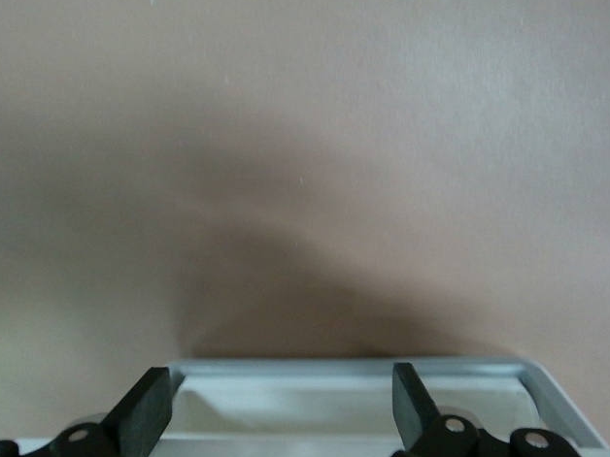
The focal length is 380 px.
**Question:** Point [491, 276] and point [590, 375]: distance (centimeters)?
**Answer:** 11 cm

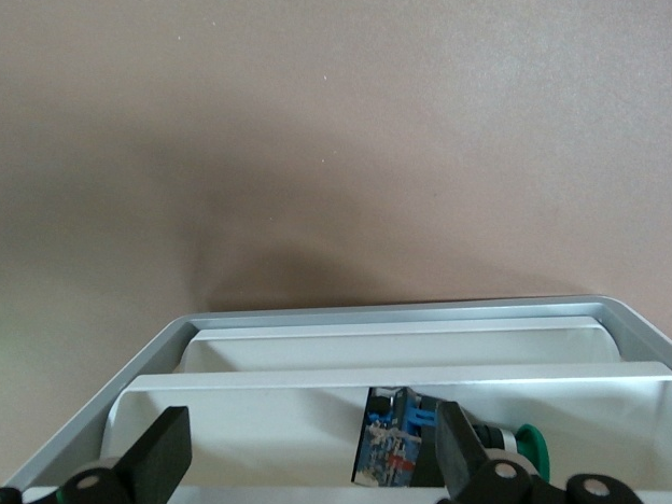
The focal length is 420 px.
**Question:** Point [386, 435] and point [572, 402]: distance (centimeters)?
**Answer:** 8 cm

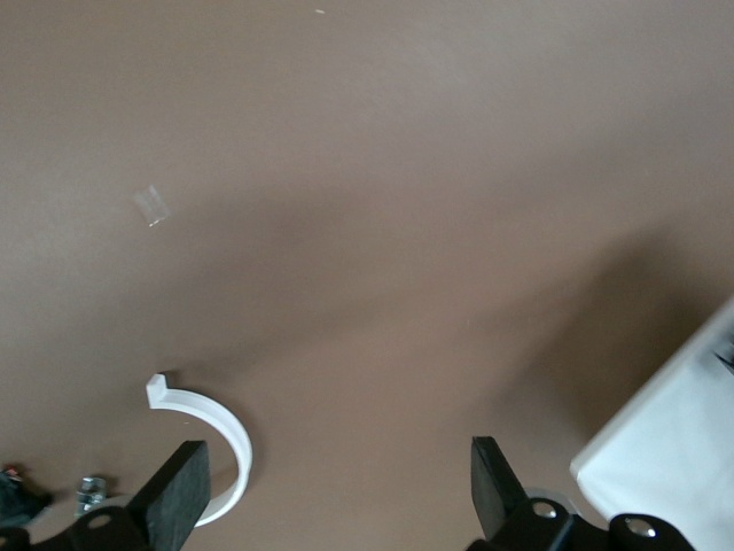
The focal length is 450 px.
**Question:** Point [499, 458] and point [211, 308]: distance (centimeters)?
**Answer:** 35 cm

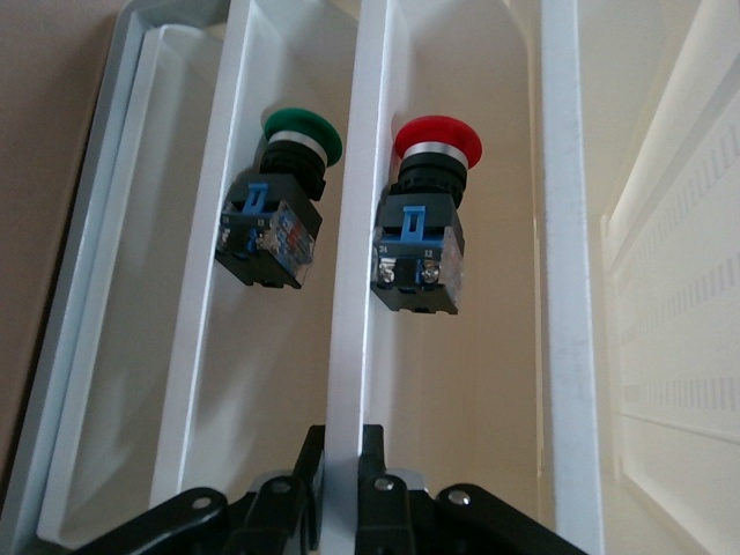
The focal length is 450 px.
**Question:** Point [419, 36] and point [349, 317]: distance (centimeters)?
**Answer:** 15 cm

